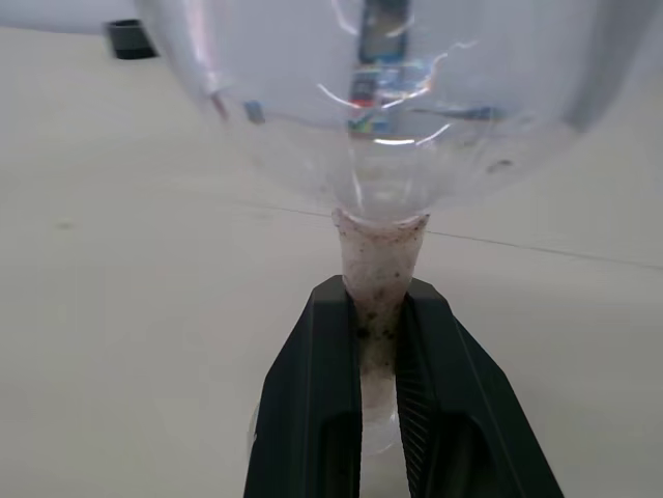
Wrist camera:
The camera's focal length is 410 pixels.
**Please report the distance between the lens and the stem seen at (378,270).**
7.3 cm

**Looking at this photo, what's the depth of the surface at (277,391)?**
6.4 cm

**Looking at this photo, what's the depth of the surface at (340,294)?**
7.9 cm

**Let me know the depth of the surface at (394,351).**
8.3 cm

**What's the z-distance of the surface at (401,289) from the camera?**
7.7 cm

